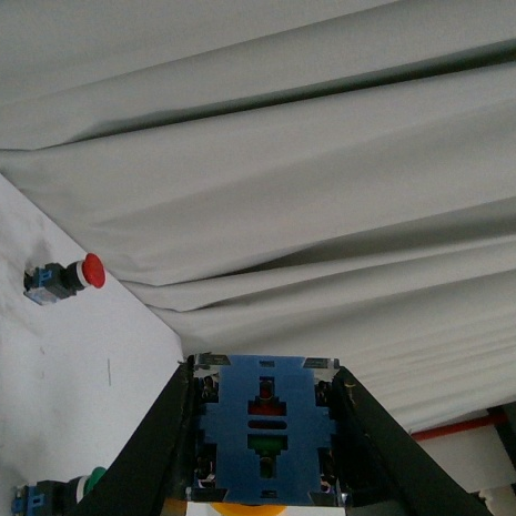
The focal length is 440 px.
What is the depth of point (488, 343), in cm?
107.6
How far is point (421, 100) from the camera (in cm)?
41.8
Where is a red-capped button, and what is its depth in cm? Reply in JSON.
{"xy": [94, 272], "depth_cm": 44.9}
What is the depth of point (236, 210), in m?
0.552
